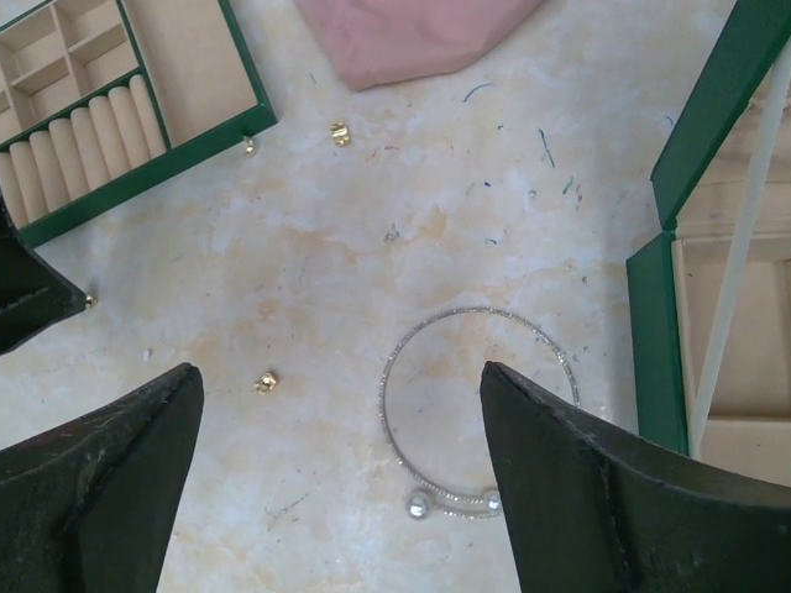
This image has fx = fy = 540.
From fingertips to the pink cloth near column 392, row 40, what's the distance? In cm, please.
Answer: The pink cloth near column 392, row 40 is 24.6 centimeters away.
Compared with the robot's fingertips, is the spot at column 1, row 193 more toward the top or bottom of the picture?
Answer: The spot at column 1, row 193 is closer to the top edge than the robot's fingertips.
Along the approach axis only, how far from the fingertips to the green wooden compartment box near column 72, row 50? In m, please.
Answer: Close to 0.285 meters.
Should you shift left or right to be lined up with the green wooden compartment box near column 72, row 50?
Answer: Left!
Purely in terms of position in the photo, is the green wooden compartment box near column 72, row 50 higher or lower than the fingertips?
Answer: In the photo, the green wooden compartment box near column 72, row 50 appears higher than the fingertips.
